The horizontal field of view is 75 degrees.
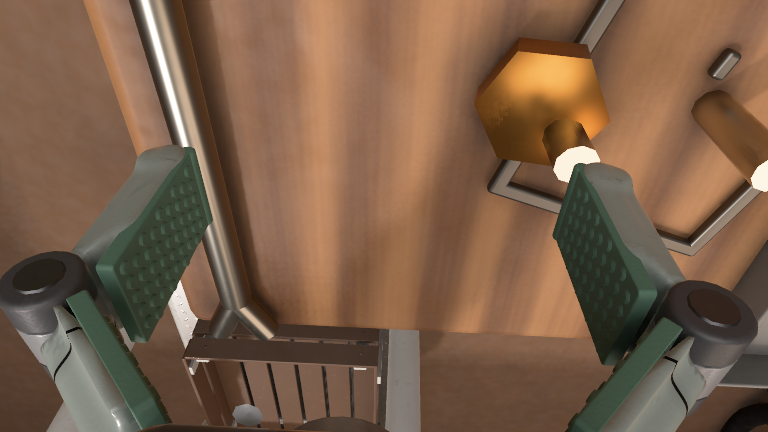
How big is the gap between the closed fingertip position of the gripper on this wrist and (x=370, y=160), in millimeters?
107

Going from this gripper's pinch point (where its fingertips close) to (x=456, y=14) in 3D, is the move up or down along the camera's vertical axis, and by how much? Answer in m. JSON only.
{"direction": "up", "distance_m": 0.072}

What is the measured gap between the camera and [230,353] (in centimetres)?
109.8

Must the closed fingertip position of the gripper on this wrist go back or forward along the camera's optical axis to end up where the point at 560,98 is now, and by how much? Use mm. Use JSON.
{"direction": "forward", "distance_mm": 49}

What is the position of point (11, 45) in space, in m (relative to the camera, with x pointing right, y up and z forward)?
(-0.764, 0.350, 1.030)

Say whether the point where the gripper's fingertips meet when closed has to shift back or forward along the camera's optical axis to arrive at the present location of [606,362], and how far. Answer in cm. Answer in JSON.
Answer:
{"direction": "back", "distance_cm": 2.9}

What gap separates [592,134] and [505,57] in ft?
0.149

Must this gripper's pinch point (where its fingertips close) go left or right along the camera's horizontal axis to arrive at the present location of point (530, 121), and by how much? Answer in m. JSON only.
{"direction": "right", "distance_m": 0.057}

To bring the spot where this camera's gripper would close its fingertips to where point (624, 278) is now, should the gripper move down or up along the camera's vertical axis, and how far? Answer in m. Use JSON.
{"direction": "down", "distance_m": 0.019}

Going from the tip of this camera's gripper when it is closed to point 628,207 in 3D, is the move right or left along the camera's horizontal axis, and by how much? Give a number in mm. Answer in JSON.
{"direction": "right", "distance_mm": 55}

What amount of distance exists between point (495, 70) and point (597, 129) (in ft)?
0.151

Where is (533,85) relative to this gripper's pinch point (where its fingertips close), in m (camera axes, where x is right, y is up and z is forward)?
(0.055, 0.041, 0.049)

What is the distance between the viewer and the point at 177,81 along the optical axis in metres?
0.197

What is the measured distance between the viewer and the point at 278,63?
21.2 centimetres

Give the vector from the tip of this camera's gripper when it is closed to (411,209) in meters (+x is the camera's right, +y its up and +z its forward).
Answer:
(0.015, -0.004, 0.123)

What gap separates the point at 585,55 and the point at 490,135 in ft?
0.148

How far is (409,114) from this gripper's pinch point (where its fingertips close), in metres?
0.097

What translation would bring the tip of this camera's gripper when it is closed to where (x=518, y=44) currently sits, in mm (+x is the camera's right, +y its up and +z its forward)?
(52, 58, 55)

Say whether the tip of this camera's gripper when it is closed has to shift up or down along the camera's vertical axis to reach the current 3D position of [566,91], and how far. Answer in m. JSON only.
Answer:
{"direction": "up", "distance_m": 0.038}

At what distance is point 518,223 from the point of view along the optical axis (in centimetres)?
26.2
